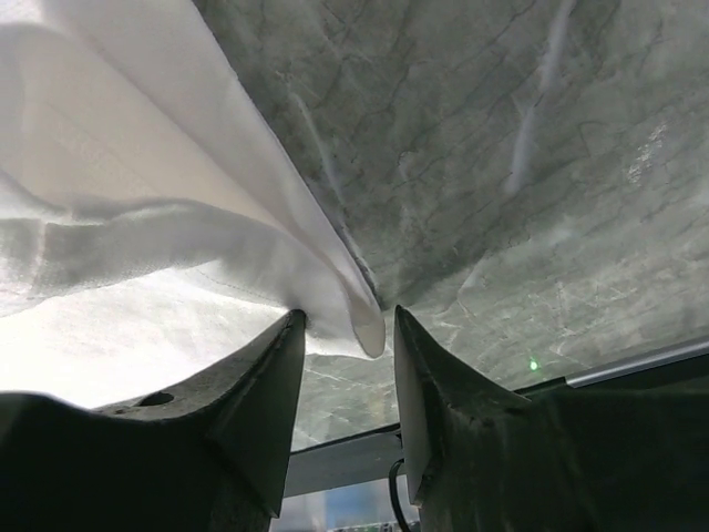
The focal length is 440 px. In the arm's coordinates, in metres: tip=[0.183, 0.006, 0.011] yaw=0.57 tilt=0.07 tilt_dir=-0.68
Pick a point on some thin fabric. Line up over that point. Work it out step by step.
Thin fabric: at (163, 229)
Spot straight below the gripper: (347, 318)
Error right in the picture: about -0.041 m
Error up in the picture: about 0.054 m
Picture right, in the arm's axes = (cos(yaw), sin(yaw)) = (cos(0.57), sin(0.57)) = (0.842, 0.540)
Picture up, in the arm's axes = (-sin(yaw), cos(yaw)) = (-0.540, 0.842)
Move = error right * picture right + error up * picture up = -0.041 * (0.842, 0.540) + 0.054 * (-0.540, 0.842) = (-0.064, 0.023) m
Goal = tip + move = (0.183, 0.006) + (-0.064, 0.023) = (0.119, 0.029) m
Distance to move = sqrt((-0.064)^2 + 0.023^2) = 0.068 m
Lined up before the move (within 0.02 m)? 0.068 >= 0.02, so no
